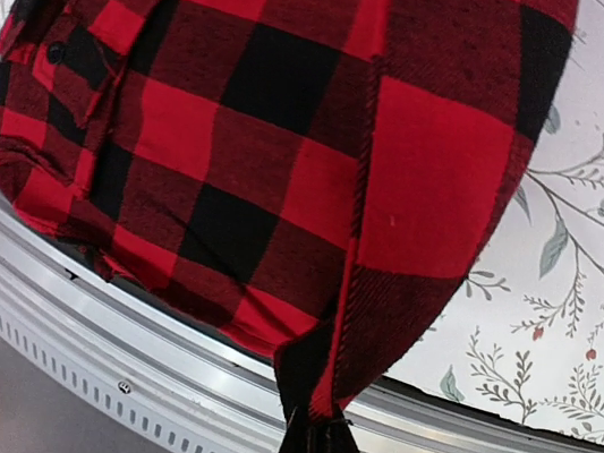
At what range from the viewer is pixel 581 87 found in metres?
0.134

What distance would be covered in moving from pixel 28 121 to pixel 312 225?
0.181 m

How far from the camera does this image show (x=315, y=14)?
0.477ft

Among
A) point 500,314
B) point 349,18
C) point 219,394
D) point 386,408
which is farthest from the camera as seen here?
point 219,394

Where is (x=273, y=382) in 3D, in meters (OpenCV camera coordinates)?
(-0.017, 0.090, 0.210)

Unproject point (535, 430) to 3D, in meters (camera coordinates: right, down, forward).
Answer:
(0.147, 0.131, 0.191)

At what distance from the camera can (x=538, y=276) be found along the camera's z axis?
16.3 centimetres

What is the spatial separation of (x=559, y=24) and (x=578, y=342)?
162mm

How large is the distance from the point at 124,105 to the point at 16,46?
89mm

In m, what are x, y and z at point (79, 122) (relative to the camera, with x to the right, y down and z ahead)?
(-0.111, -0.051, 0.166)

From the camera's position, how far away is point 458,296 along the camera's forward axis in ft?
0.569

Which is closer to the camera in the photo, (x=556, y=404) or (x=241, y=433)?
(x=556, y=404)

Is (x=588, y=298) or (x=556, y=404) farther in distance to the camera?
(x=556, y=404)

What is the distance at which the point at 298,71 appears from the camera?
15.3cm

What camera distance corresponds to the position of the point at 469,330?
17.8 cm

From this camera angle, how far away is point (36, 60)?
0.164m

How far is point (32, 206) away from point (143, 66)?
0.114 m

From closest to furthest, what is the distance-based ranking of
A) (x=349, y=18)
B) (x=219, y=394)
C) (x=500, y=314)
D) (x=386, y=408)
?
(x=349, y=18) < (x=500, y=314) < (x=386, y=408) < (x=219, y=394)

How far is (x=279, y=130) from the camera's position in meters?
0.159

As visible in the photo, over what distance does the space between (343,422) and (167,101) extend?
5.88 inches

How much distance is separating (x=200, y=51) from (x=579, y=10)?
175 millimetres

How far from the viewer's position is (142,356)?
22.5 cm

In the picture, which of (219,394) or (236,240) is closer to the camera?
(236,240)
